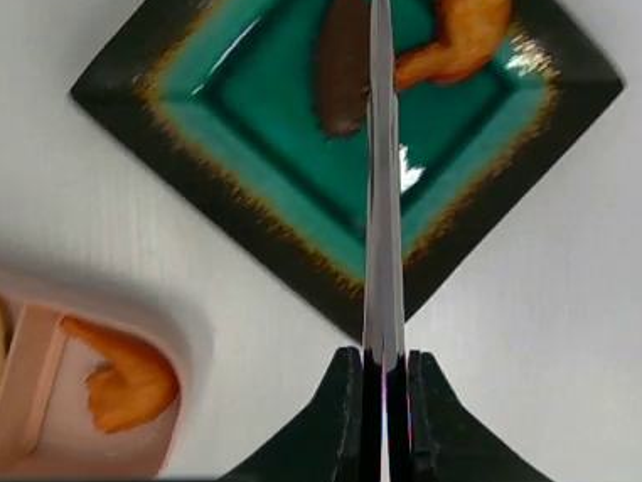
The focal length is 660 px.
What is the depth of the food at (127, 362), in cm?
36.6
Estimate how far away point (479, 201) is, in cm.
36.3
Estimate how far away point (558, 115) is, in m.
0.359
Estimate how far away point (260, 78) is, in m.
0.341
